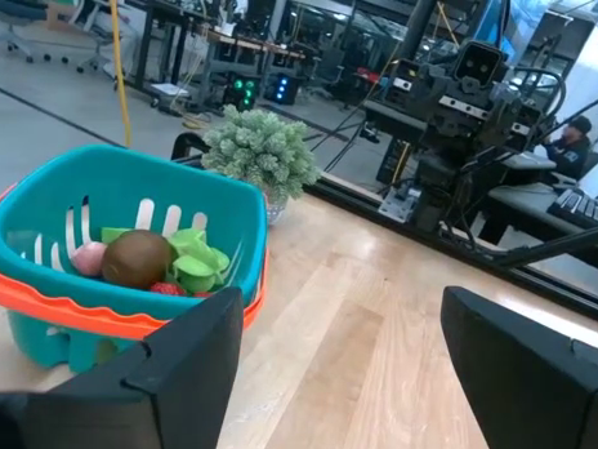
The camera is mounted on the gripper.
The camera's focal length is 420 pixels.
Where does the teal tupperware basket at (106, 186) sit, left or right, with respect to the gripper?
Left

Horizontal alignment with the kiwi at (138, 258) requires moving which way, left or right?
Left

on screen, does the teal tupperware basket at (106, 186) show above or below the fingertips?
Above

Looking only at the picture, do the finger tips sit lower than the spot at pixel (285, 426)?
No

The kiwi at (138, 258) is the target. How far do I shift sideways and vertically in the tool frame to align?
15 cm to the left and 8 cm down

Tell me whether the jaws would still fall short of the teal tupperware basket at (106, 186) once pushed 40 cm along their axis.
No

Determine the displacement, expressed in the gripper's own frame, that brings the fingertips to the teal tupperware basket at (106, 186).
20 cm to the left, 3 cm down and 28 cm forward

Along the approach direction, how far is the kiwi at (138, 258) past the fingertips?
About 21 cm

